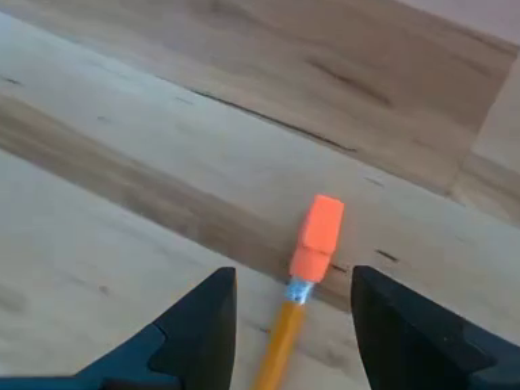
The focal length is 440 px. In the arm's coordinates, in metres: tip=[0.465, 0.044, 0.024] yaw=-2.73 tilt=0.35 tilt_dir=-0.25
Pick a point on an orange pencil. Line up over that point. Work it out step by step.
Orange pencil: pixel (320, 233)
Spot straight below the gripper: (313, 265)
Error right in the picture ≈ 0.002 m
Error up in the picture ≈ 0.009 m
Picture right, in the arm's axes = (cos(yaw), sin(yaw)) = (cos(-2.73), sin(-2.73)) = (-0.916, -0.400)
Picture up, in the arm's axes = (-sin(yaw), cos(yaw)) = (0.400, -0.916)
Move = error right × picture right + error up × picture up = 0.002 × (-0.916, -0.400) + 0.009 × (0.400, -0.916) = (0.002, -0.009) m
New position = tip + move = (0.465, 0.044) + (0.002, -0.009) = (0.467, 0.035) m
Distance to move = √(0.002² + (-0.009)²) = 0.009 m
Lined up already (within 0.02 m)? 0.009 < 0.02, so yes
